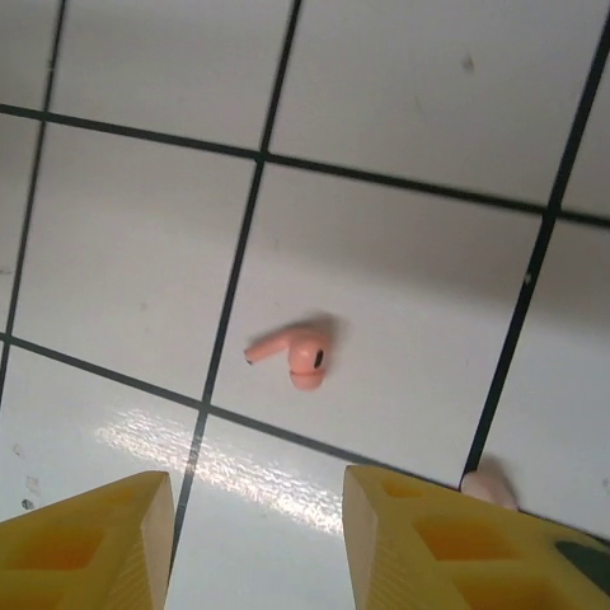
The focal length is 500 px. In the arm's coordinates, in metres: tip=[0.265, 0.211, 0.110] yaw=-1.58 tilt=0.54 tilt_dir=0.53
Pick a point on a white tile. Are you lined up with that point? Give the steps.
White tile: at (453, 92)
Spot straight below the gripper: (332, 399)
Gap right in the image ≈ 0.043 m
Gap up in the image ≈ 0.105 m
Image right, in the arm's axes = (cos(yaw), sin(yaw)) = (cos(-1.58), sin(-1.58)) = (-0.009, -1.000)
Image up, in the arm's axes = (-sin(yaw), cos(yaw)) = (1.000, -0.009)
Move = gap right × image right + gap up × image up = 0.043 × (-0.009, -1.000) + 0.105 × (1.000, -0.009) = (0.105, -0.044) m
Goal = tip + move = (0.265, 0.211) + (0.105, -0.044) = (0.370, 0.167) m
Length of the move = √(0.105² + (-0.044)²) = 0.114 m
Lined up (within 0.02 m)? 0.114 ≥ 0.02, so no
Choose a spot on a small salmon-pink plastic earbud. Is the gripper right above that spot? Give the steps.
Small salmon-pink plastic earbud: at (305, 343)
Spot straight below the gripper: (332, 399)
Gap right in the image ≈ -0.008 m
Gap up in the image ≈ 0.021 m
Image right, in the arm's axes = (cos(yaw), sin(yaw)) = (cos(-1.58), sin(-1.58)) = (-0.009, -1.000)
Image up, in the arm's axes = (-sin(yaw), cos(yaw)) = (1.000, -0.009)
Move = gap right × image right + gap up × image up = -0.008 × (-0.009, -1.000) + 0.021 × (1.000, -0.009) = (0.021, 0.008) m
Goal = tip + move = (0.265, 0.211) + (0.021, 0.008) = (0.286, 0.219) m
Length of the move = √(0.021² + 0.008²) = 0.022 m
Lined up (within 0.02 m)? 0.022 ≥ 0.02, so no
